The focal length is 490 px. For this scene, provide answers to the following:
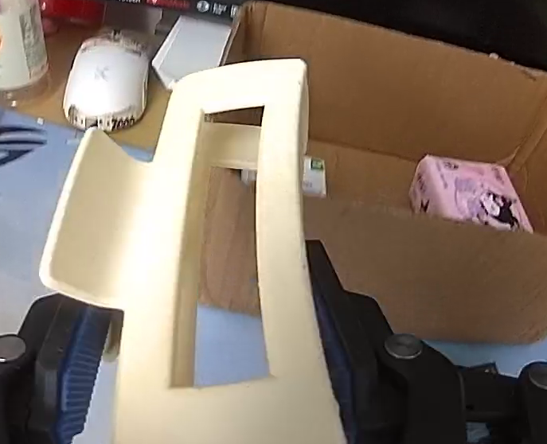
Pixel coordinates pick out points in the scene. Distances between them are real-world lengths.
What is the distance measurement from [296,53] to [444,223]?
0.168 m

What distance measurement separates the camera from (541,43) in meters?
0.285

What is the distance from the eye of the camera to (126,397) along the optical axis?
3.04 inches

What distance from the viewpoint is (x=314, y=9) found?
0.288 meters

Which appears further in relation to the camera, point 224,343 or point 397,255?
point 224,343

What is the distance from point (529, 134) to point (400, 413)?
32.6cm

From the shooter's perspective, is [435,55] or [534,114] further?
[534,114]

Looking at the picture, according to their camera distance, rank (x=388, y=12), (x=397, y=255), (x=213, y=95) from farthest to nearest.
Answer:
(x=388, y=12) → (x=397, y=255) → (x=213, y=95)

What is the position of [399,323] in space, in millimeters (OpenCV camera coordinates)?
(66, 55, 251)

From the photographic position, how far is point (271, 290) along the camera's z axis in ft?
0.281

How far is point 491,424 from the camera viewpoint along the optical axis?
0.074 m

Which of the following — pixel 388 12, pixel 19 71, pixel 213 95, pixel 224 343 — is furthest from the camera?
pixel 19 71

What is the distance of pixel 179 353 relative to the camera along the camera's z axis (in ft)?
0.271

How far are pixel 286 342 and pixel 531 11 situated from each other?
0.293m

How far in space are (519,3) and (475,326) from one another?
198 millimetres

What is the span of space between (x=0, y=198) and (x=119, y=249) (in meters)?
0.234

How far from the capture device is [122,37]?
36.4 cm

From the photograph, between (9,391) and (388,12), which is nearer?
(9,391)

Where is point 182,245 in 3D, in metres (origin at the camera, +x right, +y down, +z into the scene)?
(-0.017, 0.005, 0.094)

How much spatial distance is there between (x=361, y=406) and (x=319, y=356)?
0.011 metres

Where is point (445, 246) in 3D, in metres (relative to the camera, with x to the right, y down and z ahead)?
(0.071, 0.012, 0.196)

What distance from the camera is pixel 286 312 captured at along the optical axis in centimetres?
8.3

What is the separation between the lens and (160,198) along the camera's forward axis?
101 millimetres
